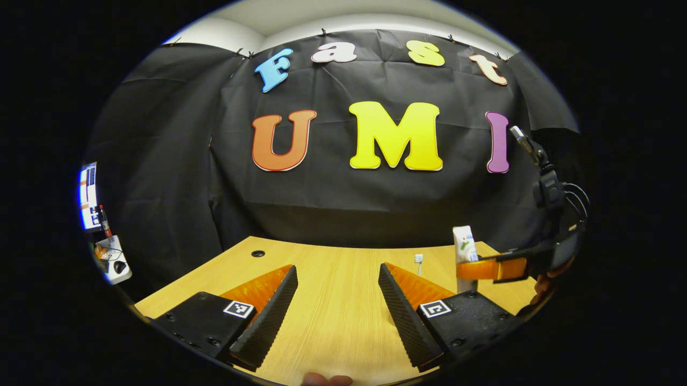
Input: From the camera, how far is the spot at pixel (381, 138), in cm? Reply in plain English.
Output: The range from the camera to the spot at pixel (381, 138) is 56.4 cm.
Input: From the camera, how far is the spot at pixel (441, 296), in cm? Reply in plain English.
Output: The range from the camera to the spot at pixel (441, 296) is 7.9 cm.
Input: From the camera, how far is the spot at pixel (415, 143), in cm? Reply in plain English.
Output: The range from the camera to the spot at pixel (415, 143) is 55.1 cm.
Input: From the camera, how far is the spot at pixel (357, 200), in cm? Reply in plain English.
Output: The range from the camera to the spot at pixel (357, 200) is 61.2 cm.
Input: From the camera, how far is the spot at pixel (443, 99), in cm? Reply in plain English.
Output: The range from the camera to the spot at pixel (443, 99) is 49.4 cm.
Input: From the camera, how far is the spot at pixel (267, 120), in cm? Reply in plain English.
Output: The range from the camera to the spot at pixel (267, 120) is 61.1 cm.
